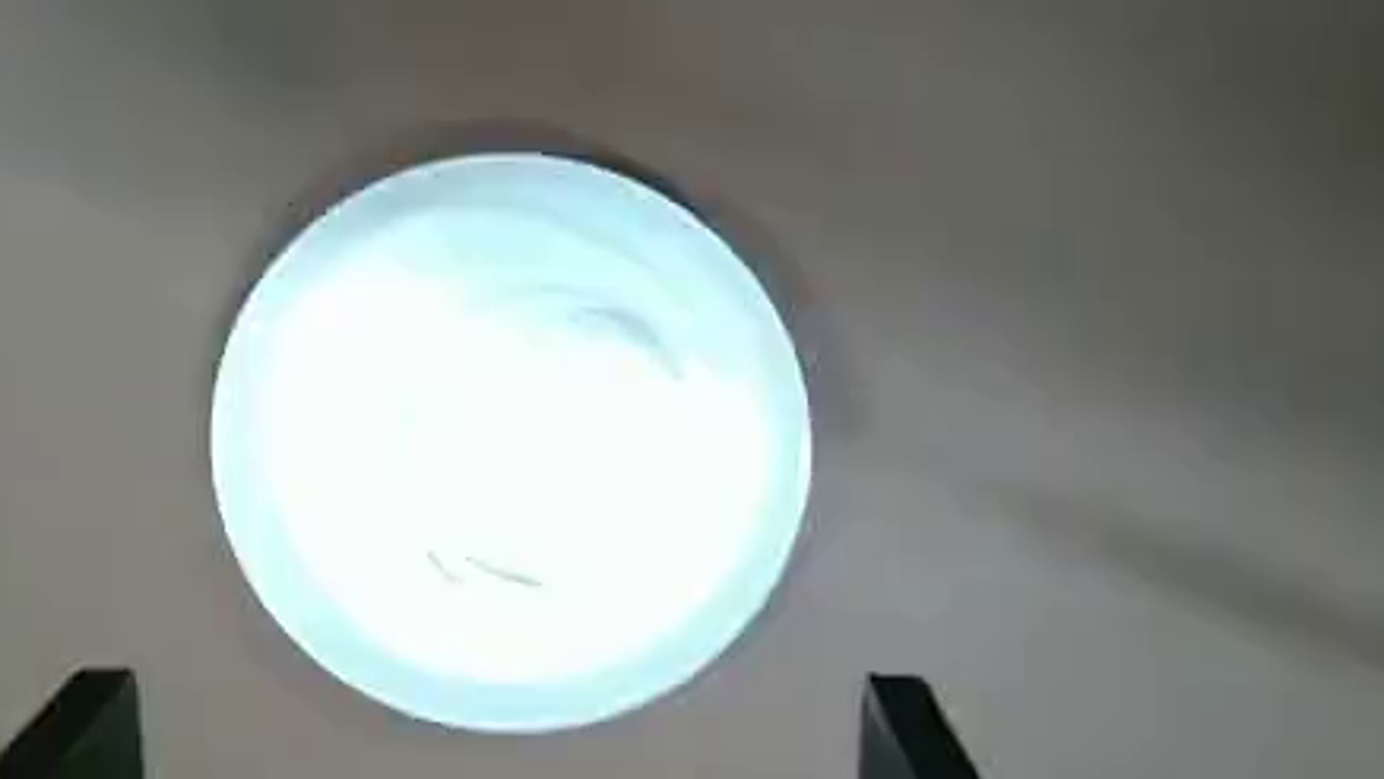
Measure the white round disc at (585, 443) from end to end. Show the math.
True size ≈ 18.5 cm
Endpoints: (213, 443), (809, 443)
Apparent size = 809 - 213 = 596 px
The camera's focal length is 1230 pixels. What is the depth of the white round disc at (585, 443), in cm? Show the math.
Distance from the camera = focal length · true size / apparent size = 1230 · 18.5 / 596 = 38.2 cm
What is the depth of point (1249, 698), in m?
0.408
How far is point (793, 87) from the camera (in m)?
0.375
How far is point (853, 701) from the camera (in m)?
0.410
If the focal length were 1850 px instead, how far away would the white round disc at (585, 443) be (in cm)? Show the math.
Distance from the camera = focal length · true size / apparent size = 1850 · 18.5 / 596 = 57.4 cm
